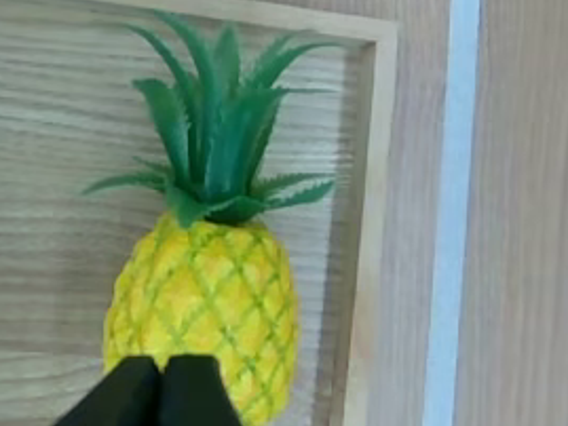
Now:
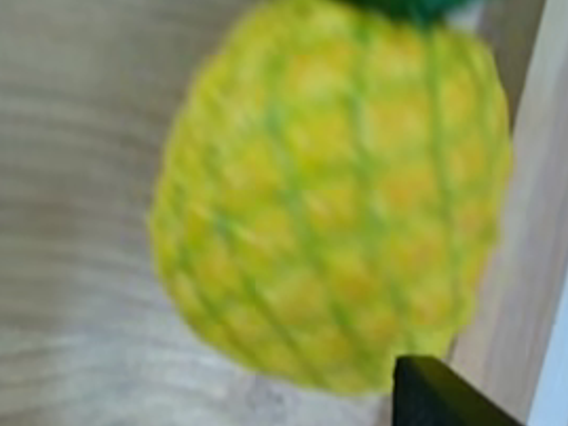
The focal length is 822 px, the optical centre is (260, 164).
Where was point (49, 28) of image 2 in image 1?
[79, 165]
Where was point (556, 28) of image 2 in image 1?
[380, 130]
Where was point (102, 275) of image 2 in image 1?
hidden
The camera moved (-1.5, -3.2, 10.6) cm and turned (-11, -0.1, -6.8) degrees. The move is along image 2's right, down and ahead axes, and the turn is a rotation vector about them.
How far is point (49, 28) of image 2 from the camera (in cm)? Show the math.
Same point in image 1: (79, 165)
Lens distortion: small
Without the rotation = (79, 165) rotated by (11, 0.1, 6.8) degrees = (87, -16)
Parallax in y = -16 - 28 = -44 px
Pixels from centre = -16 - 164 = -180 px
Depth = (focal length * move down - pixels from centre * move ahead) / parallax = (822 * (-3.2) - (-180) * 10.6) / (-44) = (-2630.4 - (-1908)) / (-44) = -722.4 / (-44) = 16.4 cm
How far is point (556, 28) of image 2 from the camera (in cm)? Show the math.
Same point in image 1: (380, 130)
Lens distortion: small
Without the rotation = (380, 130) rotated by (11, 0.1, 6.8) degrees = (397, -16)
Parallax in x = 397 - 556 = -159 px
Pixels from centre = 397 - 260 = 137 px
Depth = (focal length * move right - pixels from centre * move ahead) / parallax = (822 * (-1.5) - 137 * 10.6) / (-159) = (-1233 - 1452.2) / (-159) = -2685.2 / (-159) = 16.9 cm
